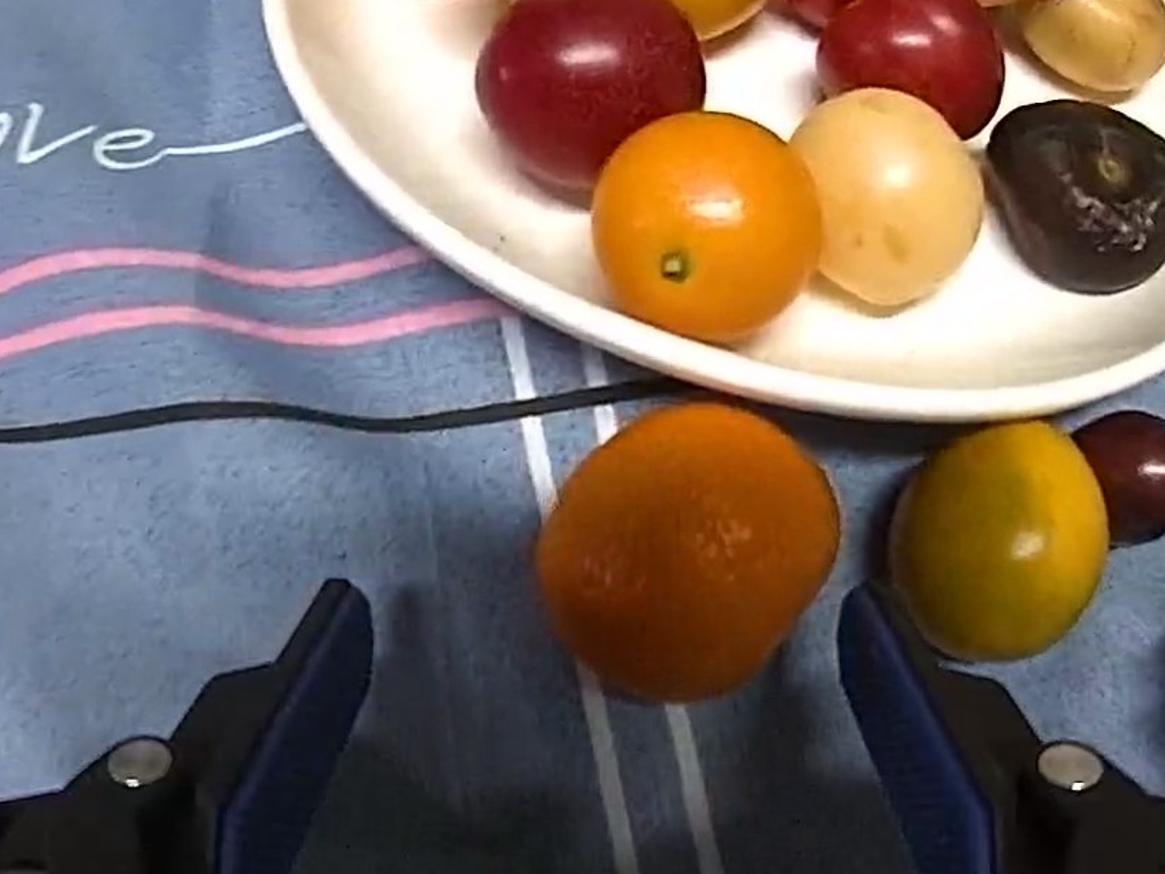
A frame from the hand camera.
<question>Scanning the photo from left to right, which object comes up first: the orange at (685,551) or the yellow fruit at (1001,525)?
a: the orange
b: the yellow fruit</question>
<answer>a: the orange</answer>
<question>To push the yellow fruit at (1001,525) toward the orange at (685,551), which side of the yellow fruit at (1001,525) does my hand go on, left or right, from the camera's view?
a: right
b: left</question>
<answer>a: right</answer>
